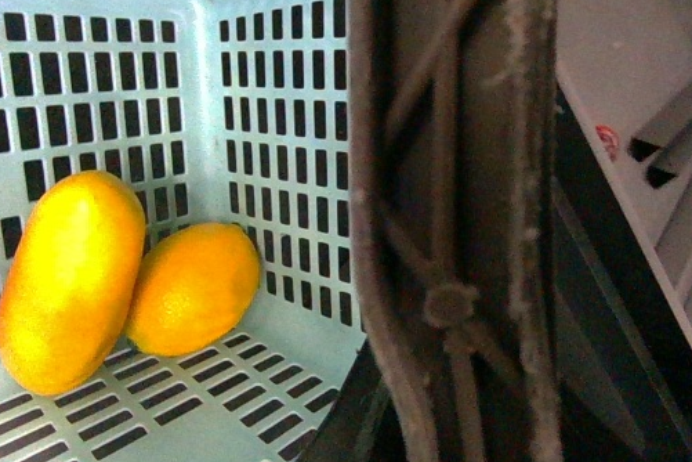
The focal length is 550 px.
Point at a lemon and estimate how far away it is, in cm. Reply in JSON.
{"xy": [198, 277], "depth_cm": 29.7}
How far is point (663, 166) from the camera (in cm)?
95.4
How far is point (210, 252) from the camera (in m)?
0.309
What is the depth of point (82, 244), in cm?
25.5
